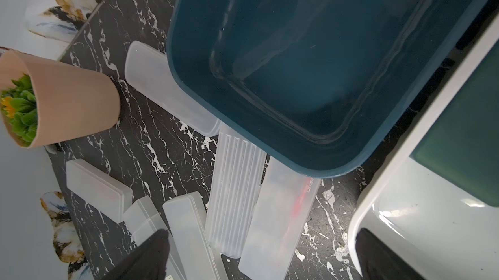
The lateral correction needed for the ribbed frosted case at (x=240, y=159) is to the left.
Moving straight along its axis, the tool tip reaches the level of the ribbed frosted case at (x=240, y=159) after 172 mm.
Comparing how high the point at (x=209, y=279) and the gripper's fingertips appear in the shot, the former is lower.
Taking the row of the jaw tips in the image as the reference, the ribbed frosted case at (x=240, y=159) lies above it.
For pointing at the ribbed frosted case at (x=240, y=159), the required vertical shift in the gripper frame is down.
